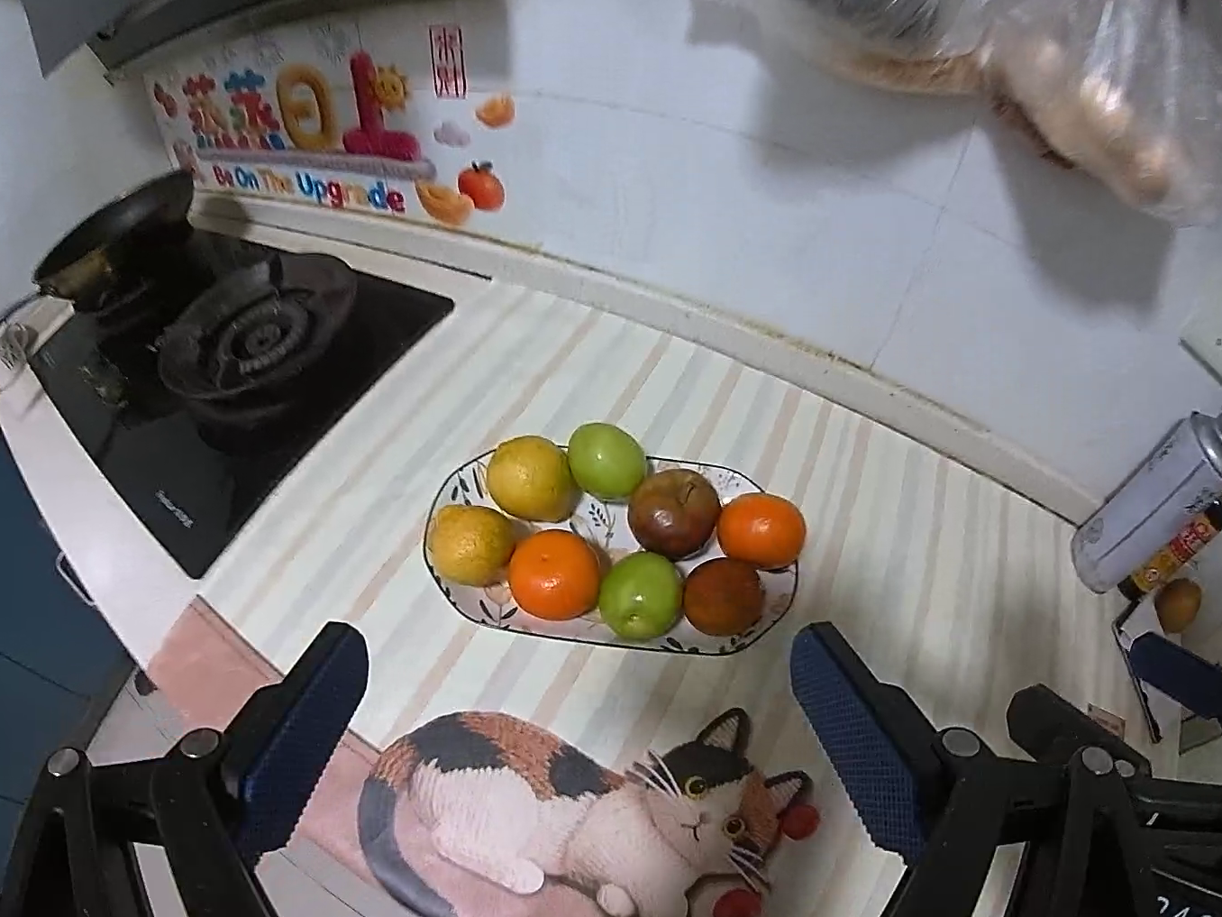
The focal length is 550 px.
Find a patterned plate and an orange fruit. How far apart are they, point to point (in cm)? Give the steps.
Patterned plate: pixel (599, 521), depth ≈ 43.3 cm
Orange fruit: pixel (554, 573), depth ≈ 35.5 cm
Gap in the image plane ≈ 4.2 cm
Depth gap = 43.3 - 35.5 = 7.8 cm
Straight-line distance = sqrt(gap in the image plane^2 + depth gap^2) = sqrt(4.2^2 + 7.8^2) = 8.9 cm
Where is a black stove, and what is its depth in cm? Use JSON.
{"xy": [194, 431], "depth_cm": 49.1}
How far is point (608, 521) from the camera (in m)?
0.433
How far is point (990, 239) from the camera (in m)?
0.322
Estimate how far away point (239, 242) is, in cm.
72.6
